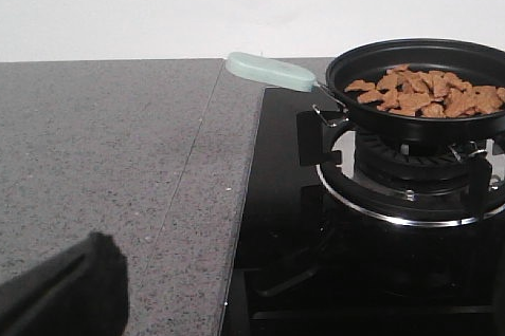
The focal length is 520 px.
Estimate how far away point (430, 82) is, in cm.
42.0
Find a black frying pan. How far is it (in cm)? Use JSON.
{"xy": [480, 64], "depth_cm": 46.0}
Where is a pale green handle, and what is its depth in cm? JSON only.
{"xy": [254, 68], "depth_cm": 35.7}
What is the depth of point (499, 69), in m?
0.45
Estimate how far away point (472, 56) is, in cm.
46.7
